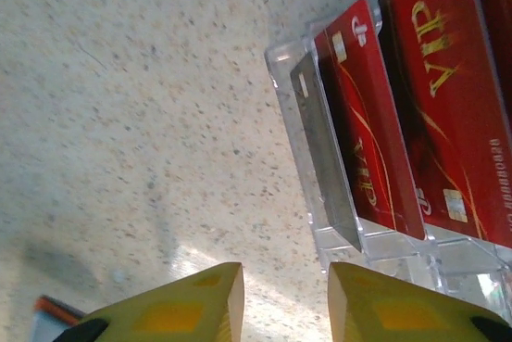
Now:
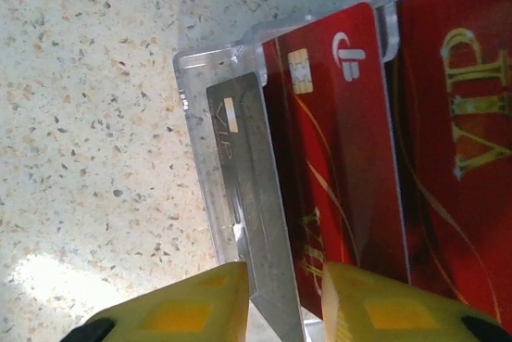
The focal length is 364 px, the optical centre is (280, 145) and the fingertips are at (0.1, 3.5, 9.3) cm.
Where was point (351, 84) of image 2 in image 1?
[363, 48]
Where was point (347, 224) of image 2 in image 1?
[378, 146]
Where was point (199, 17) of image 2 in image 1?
[282, 24]
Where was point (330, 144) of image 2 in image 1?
[361, 93]
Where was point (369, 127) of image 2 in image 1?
[376, 73]
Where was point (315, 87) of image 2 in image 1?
[347, 55]
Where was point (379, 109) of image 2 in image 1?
[378, 60]
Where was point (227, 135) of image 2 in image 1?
[304, 103]
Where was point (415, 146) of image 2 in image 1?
[410, 82]
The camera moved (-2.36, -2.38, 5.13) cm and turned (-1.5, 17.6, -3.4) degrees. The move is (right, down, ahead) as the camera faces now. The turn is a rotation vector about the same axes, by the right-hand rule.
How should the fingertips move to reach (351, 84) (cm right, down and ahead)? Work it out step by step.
Same point in image 1: (363, 48)
Lens distortion: small
With the camera's turn undone = (363, 48) rotated by (1.5, -17.6, 3.4) degrees = (256, 42)
Parallax in x = 256 − 351 = -95 px
Pixels from centre = 256 − 280 = -24 px
Depth = (focal length × move right − pixels from centre × move ahead) / parallax = (364 × (-2.36) − (-24) × 5.13) / (-95) = (-859.04 − (-123.12)) / (-95) = -735.92 / (-95) = 7.7 cm
Right of the camera = (x − centre x) × depth / focal length = (351 − 280) × 7.7 / 364 = 1.5 cm
Down from the camera = (y − centre y) × depth / focal length = (84 − 145) × 7.7 / 364 = -1.3 cm
Offset = (right, down, depth) − fingertips = (1.5, -1.3, 7.7) − (0.1, 3.5, 9.3) = (1.4, -4.8, -1.6) cm
Would the fingertips close on that exact spot? no
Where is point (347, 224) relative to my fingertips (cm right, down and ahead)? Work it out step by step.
Same point in image 1: (378, 146)
Lens distortion: small
With the camera's turn undone = (378, 146) rotated by (1.5, -17.6, 3.4) degrees = (264, 139)
Parallax in y = 139 − 224 = -85 px
Pixels from centre = 139 − 145 = -6 px
Depth = (focal length × move down − pixels from centre × move ahead) / parallax = (364 × (-2.38) − (-6) × 5.13) / (-85) = (-866.32 − (-30.78)) / (-85) = -835.54 / (-85) = 9.8 cm
Right of the camera = (x − centre x) × depth / focal length = (347 − 280) × 9.8 / 364 = 1.8 cm
Down from the camera = (y − centre y) × depth / focal length = (224 − 145) × 9.8 / 364 = 2.1 cm
Offset = (right, down, depth) − fingertips = (1.8, 2.1, 9.8) − (0.1, 3.5, 9.3) = (1.7, -1.4, 0.5) cm
Would the fingertips close on that exact spot? maybe
